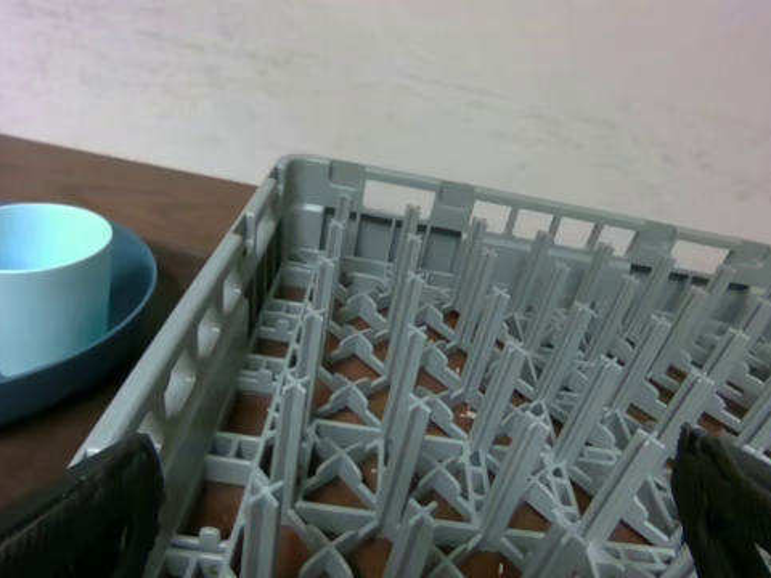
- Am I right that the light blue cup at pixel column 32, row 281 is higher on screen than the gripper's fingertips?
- Yes.
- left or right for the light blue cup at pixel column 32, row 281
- Going by the photo, left.
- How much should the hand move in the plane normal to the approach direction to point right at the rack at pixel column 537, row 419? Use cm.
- It's 5.9 centimeters right and 8.0 centimeters down.
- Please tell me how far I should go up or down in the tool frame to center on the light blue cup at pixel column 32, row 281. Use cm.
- Move 2.9 centimeters down.
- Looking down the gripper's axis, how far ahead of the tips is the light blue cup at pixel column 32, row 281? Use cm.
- Approximately 15.3 centimeters.
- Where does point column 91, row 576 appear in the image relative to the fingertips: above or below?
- In the image, point column 91, row 576 is below the fingertips.
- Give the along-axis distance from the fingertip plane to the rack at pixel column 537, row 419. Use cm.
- About 11.7 centimeters.
